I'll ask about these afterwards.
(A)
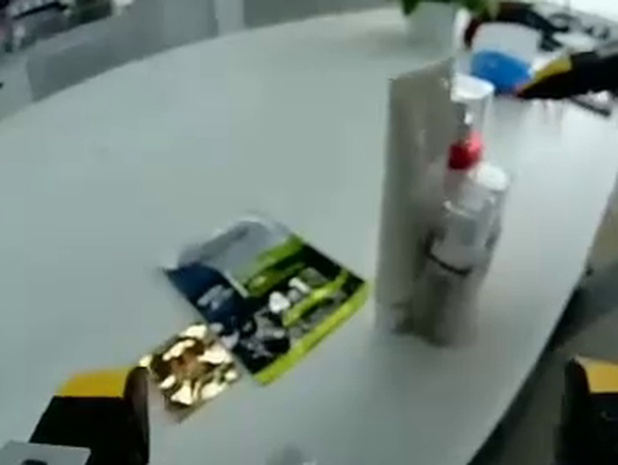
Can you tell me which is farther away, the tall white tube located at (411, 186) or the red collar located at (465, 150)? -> red collar
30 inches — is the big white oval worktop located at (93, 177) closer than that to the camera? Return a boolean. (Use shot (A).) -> True
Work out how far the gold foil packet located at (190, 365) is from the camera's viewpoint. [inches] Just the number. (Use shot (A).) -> 10.1
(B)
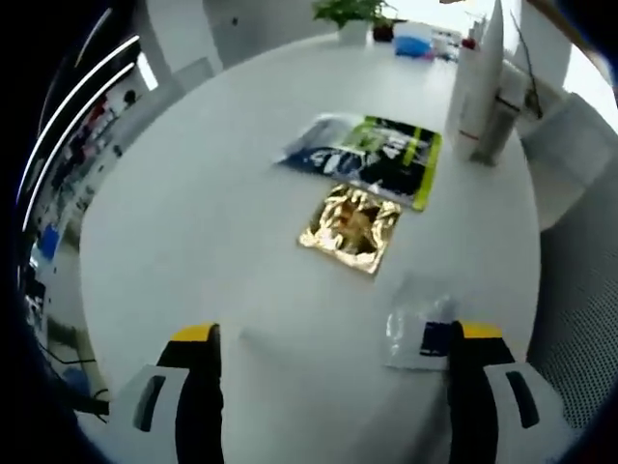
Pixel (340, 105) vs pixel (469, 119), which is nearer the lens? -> pixel (469, 119)
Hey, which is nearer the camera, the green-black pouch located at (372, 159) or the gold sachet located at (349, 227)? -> gold sachet
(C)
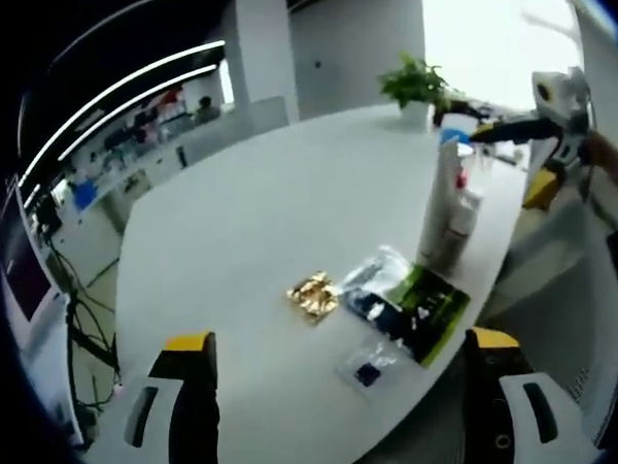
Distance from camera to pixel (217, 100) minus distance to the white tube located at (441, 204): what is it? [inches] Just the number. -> 124.8
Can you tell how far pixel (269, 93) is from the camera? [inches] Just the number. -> 89.5
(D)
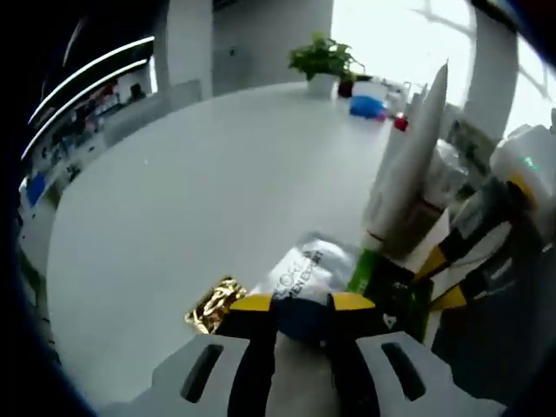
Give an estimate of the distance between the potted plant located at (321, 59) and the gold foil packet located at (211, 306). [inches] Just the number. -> 38.7
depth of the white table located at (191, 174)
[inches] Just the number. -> 11.1
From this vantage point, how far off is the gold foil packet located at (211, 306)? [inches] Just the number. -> 5.5
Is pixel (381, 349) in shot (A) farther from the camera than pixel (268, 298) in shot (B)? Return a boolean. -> True
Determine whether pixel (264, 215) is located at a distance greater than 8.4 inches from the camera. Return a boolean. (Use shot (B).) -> False
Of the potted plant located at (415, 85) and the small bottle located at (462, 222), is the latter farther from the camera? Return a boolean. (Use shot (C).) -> False
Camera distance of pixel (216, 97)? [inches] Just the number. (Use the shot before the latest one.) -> 132.7
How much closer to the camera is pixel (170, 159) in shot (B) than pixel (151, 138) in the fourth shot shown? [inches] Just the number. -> 7.5
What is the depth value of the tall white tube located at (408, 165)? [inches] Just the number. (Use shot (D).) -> 4.0
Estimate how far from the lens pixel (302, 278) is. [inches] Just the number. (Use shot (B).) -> 5.5
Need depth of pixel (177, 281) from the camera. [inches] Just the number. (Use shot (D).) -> 6.0
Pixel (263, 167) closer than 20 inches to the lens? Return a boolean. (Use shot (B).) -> True
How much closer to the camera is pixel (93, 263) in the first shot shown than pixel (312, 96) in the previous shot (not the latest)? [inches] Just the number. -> 98.7
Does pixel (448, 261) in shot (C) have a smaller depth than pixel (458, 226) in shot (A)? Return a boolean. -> False
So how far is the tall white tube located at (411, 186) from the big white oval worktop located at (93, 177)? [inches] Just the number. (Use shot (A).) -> 18.1
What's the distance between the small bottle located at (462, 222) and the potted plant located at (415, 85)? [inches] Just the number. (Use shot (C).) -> 35.7
